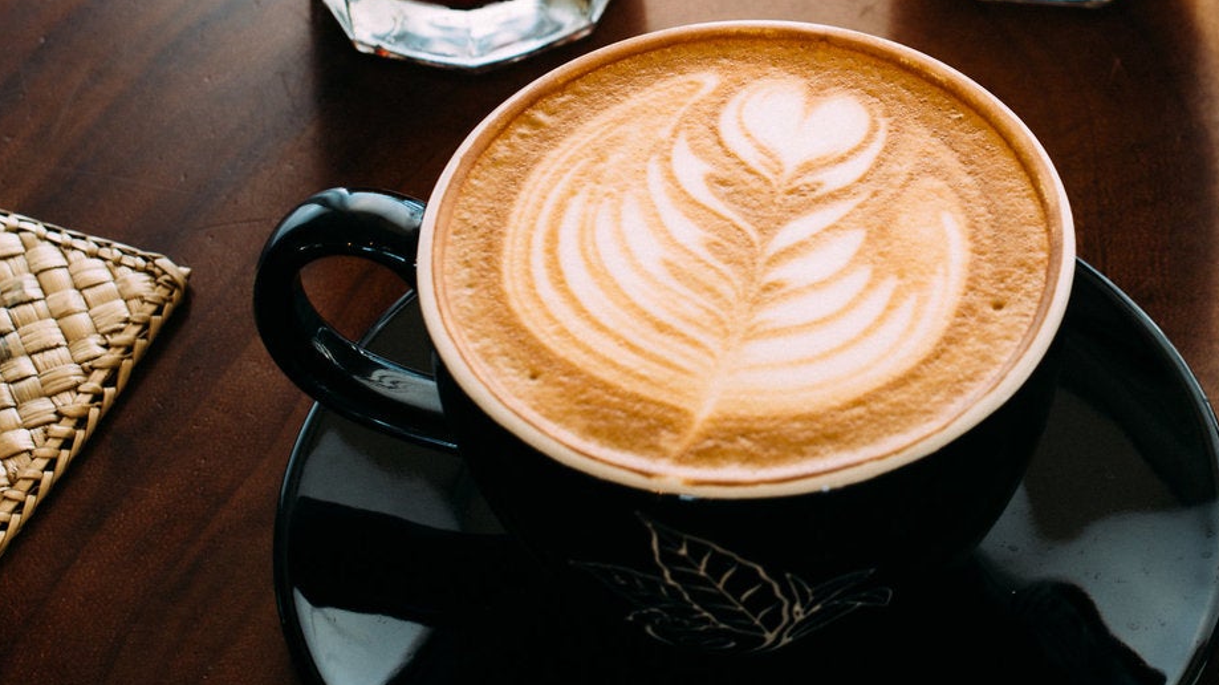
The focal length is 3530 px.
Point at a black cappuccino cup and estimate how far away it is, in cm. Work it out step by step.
Pixel: (785, 282)
Edges: (255, 295), (1051, 341)
Apparent size = sqrt((1051 - 255)^2 + (341 - 295)^2) = 797 px
Actual size: about 12.8 cm
Depth = focal length * actual size / apparent size = 3530 * 12.8 / 797 = 56.7 cm
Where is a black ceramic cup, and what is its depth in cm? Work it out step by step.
Pixel: (666, 521)
Edges: (255, 315), (998, 514)
Apparent size = sqrt((998 - 255)^2 + (514 - 315)^2) = 769 px
Actual size: about 12.0 cm
Depth = focal length * actual size / apparent size = 3530 * 12.0 / 769 = 55.1 cm
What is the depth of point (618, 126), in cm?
60.0
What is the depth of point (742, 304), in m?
0.567
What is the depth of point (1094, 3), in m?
0.743
